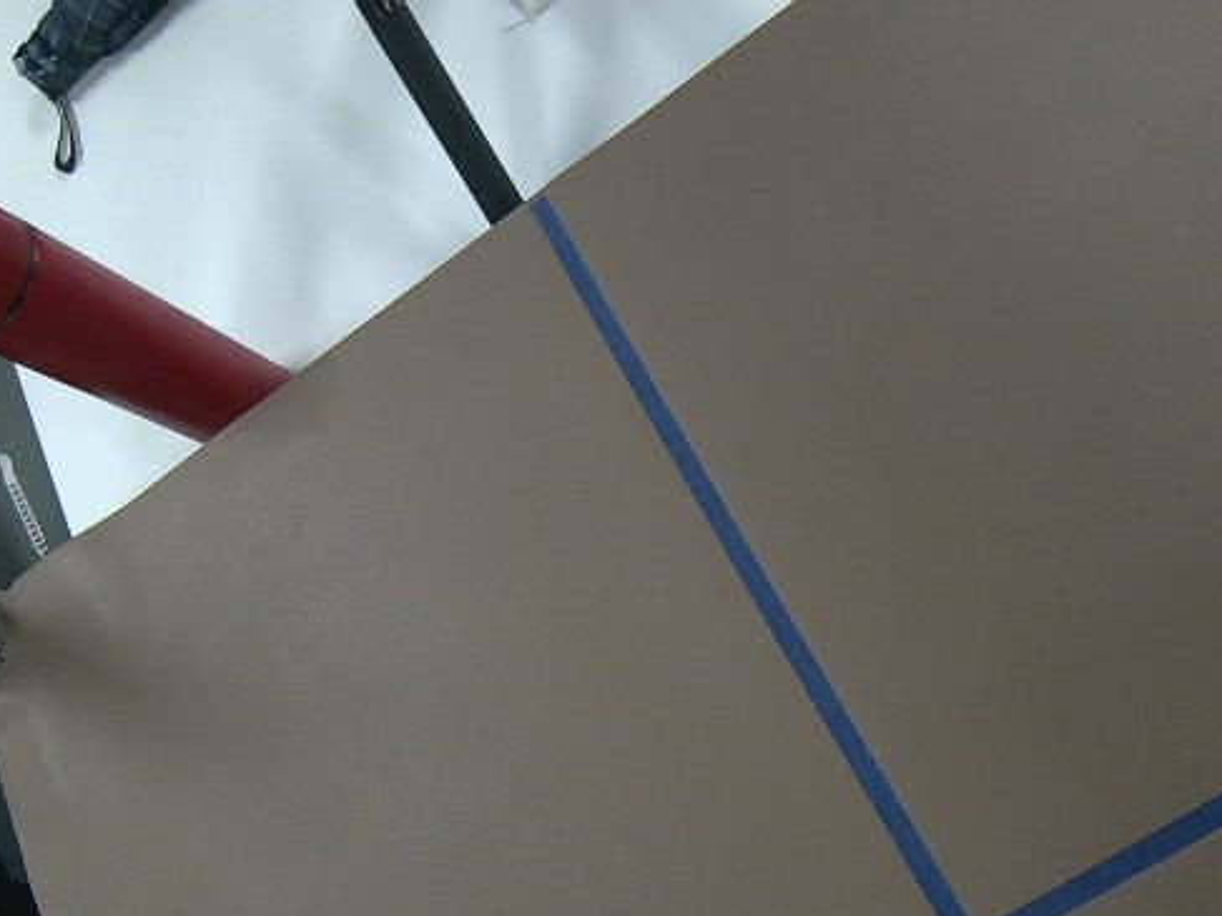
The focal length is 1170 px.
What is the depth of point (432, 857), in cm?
52.1
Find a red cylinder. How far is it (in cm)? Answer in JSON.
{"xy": [21, 294], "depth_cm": 53.6}
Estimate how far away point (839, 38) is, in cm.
53.2
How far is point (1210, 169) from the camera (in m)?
0.466
